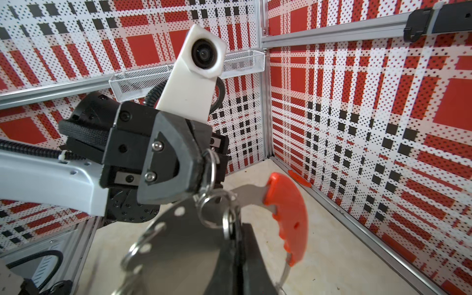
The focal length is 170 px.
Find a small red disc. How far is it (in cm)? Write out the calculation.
Position in the image: (299, 179)
Edge pixels: (287, 171), (310, 187)
Apparent span = √((310 - 287)² + (187 - 171)²) = 28 px
Actual span ≈ 10.6 cm
Depth = focal length · actual span / apparent span = 170 · 10.6 / 28 = 64.4 cm
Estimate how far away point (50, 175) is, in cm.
18.1
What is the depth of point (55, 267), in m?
0.428
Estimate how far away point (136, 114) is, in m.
0.127
